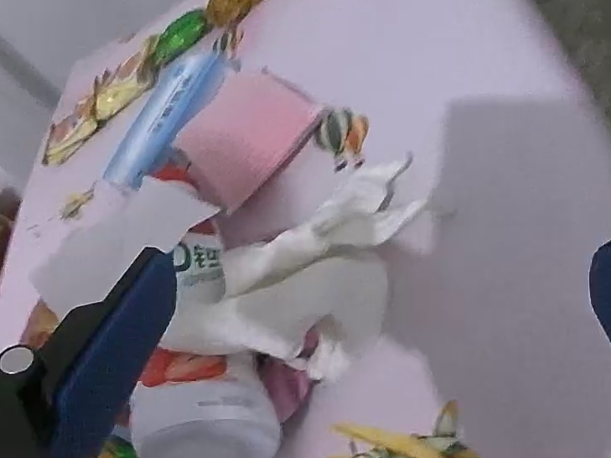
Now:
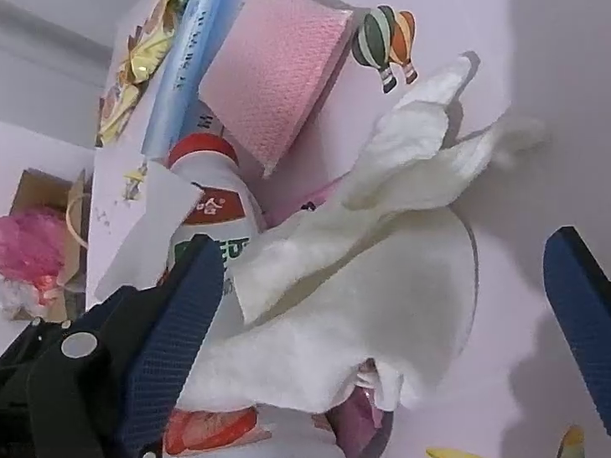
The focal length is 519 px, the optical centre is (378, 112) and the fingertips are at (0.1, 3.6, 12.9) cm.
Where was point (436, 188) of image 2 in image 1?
[369, 233]
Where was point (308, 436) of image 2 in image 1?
[260, 386]
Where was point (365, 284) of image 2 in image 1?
[309, 288]
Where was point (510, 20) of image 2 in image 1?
[441, 135]
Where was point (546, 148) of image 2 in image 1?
[455, 219]
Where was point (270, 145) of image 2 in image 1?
[236, 191]
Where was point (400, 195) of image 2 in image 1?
[343, 234]
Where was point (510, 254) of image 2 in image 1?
[415, 284]
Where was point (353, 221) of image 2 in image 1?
[311, 243]
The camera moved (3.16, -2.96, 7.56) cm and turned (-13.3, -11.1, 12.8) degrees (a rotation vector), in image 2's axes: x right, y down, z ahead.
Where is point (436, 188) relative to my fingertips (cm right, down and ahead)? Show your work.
In image 1: (369, 233)
Lens distortion: small
Without the rotation = (369, 233) rotated by (13.3, 11.1, -12.8) degrees = (483, 100)
Parallax in y = 100 - 188 = -88 px
Pixels from centre = 100 - 112 = -12 px
Depth = (focal length * move down - pixels from centre * move ahead) / parallax = (519 * (-2.96) - (-12) * 7.56) / (-88) = (-1536.24 - (-90.72)) / (-88) = -1445.52 / (-88) = 16.4 cm
Right of the camera = (x - centre x) * depth / focal length = (436 - 378) * 16.4 / 519 = 1.8 cm
Down from the camera = (y - centre y) * depth / focal length = (188 - 112) * 16.4 / 519 = 2.4 cm
From the fingertips = (right, down, depth) - fingertips = (1.8, 2.4, 16.4) - (0.1, 3.6, 12.9) = (1.7, -1.2, 3.5) cm
Between the fingers? no
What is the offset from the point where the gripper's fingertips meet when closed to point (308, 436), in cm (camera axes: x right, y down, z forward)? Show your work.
In image 1: (260, 386)
Lens distortion: large, but it has little effect on this depth
Without the rotation = (260, 386) rotated by (13.3, 11.1, -12.8) degrees = (412, 251)
Parallax in y = 251 - 436 = -185 px
Pixels from centre = 251 - 112 = 139 px
Depth = (focal length * move down - pixels from centre * move ahead) / parallax = (519 * (-2.96) - 139 * 7.56) / (-185) = (-1536.24 - 1050.84) / (-185) = -2587.08 / (-185) = 14.0 cm
Right of the camera ≈ -2.2 cm
Down from the camera ≈ 10.3 cm
From the fingertips = (right, down, depth) - fingertips = (-2.2, 10.3, 14.0) - (0.1, 3.6, 12.9) = (-2.3, 6.7, 1.1) cm
Between the fingers? no
